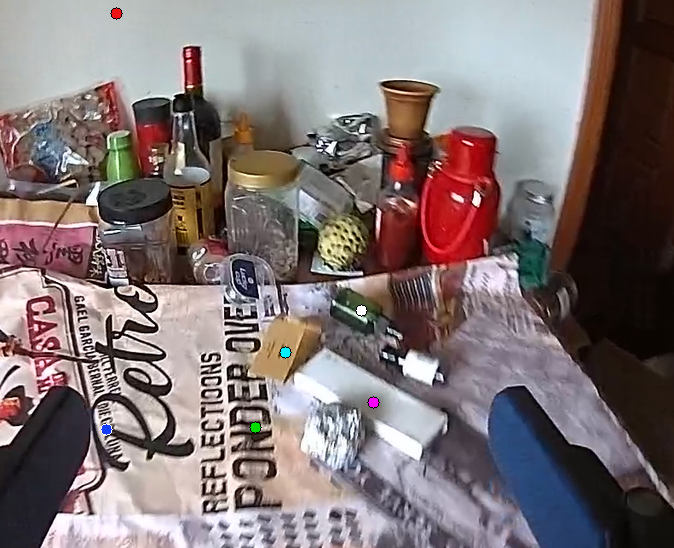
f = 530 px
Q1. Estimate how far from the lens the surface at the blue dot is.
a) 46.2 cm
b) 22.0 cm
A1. a) 46.2 cm

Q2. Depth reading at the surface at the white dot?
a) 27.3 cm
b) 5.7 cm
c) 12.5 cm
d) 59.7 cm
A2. d) 59.7 cm

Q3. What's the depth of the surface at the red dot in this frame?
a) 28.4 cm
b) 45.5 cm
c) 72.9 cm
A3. c) 72.9 cm

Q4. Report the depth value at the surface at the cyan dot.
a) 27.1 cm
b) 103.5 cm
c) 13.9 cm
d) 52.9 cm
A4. d) 52.9 cm

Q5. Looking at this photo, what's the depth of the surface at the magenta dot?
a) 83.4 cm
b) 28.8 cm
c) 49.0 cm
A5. c) 49.0 cm

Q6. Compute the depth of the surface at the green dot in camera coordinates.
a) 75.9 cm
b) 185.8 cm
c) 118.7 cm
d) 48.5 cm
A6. d) 48.5 cm

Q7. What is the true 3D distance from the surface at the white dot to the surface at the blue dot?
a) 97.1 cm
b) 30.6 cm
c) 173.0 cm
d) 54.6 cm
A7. b) 30.6 cm

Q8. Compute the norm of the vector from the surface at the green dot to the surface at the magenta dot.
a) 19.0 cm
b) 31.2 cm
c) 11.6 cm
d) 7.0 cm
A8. c) 11.6 cm

